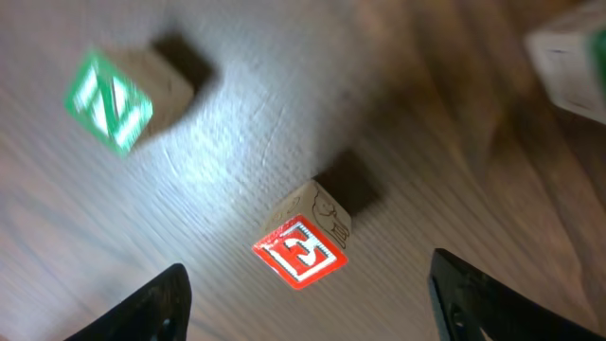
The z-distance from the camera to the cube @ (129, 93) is 11.2 cm.
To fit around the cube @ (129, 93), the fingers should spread 4.3 cm.
